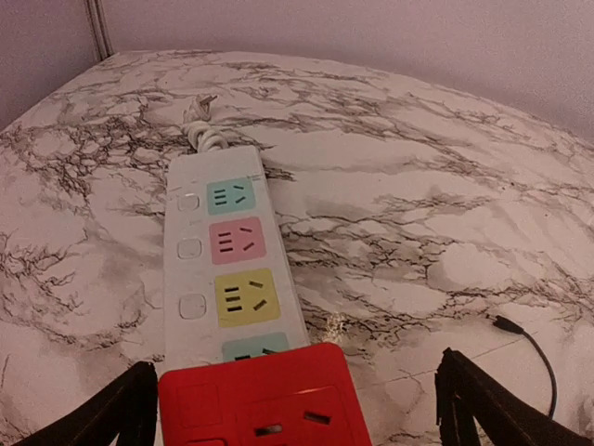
### To get the red cube plug sharp after focusing on the power strip, would the focus have to move closer in? Format: JSON
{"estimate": "yes"}

### If a sensor reports each object's distance from the lens in meters, which reading would be lower, the power strip or the red cube plug? Format: JSON
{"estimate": "the red cube plug"}

